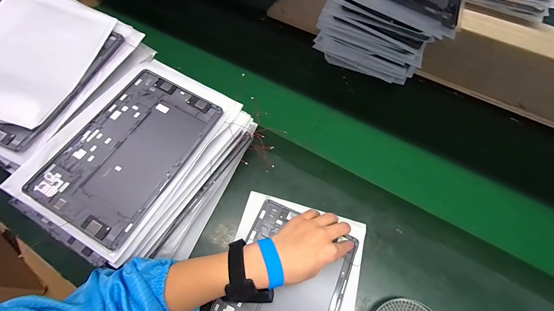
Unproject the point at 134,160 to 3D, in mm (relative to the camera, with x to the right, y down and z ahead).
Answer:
(-215, 7, 400)

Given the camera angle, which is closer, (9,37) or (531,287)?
(531,287)

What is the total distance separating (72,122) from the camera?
1.363ft

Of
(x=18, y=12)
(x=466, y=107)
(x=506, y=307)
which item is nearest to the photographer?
(x=506, y=307)

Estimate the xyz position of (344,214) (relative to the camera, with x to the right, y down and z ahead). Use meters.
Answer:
(0.113, 0.099, 0.451)

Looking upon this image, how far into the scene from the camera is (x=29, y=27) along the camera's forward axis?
1.637 ft

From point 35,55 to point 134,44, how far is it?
230mm

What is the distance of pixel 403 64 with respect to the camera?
0.532m

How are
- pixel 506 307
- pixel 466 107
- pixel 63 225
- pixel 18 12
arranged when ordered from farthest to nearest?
pixel 466 107
pixel 18 12
pixel 506 307
pixel 63 225

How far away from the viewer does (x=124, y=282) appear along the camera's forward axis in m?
0.308

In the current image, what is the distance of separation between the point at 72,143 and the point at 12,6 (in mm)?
303

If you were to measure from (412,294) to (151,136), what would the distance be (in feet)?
1.538

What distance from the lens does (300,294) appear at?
1.319 ft

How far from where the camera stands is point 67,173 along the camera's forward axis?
37.8cm

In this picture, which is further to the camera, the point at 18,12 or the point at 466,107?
the point at 466,107

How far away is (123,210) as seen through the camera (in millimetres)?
366

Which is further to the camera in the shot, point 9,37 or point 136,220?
point 9,37

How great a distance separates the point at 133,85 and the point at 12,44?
263 mm

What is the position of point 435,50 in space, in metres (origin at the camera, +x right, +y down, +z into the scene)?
(0.398, -0.264, 0.666)

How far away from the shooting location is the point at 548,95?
0.569m

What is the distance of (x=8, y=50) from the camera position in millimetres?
483

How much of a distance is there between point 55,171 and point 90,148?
0.054m

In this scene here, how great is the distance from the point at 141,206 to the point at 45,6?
48.0 centimetres
